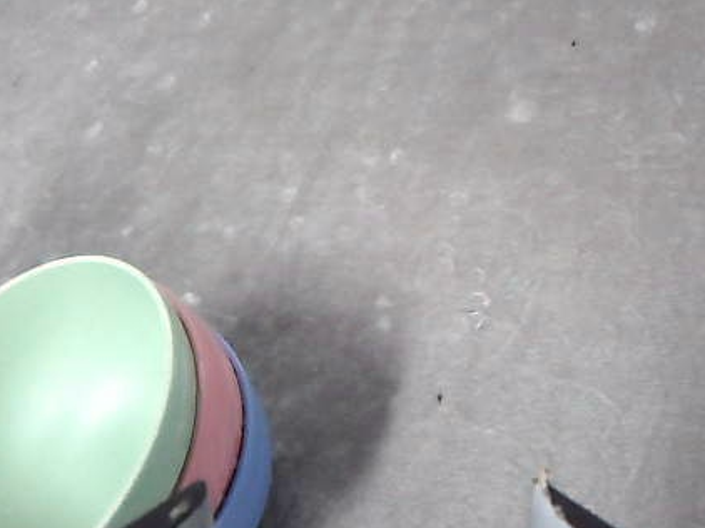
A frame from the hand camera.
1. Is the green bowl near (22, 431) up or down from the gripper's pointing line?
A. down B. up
A
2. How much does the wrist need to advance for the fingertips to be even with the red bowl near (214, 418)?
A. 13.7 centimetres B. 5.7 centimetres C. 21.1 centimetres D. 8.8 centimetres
A
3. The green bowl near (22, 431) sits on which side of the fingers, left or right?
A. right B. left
B
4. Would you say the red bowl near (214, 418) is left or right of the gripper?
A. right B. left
B
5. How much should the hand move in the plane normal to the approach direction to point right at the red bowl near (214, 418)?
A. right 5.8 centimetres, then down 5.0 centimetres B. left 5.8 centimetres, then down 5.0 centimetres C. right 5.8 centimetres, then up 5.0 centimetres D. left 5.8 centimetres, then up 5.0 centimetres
B
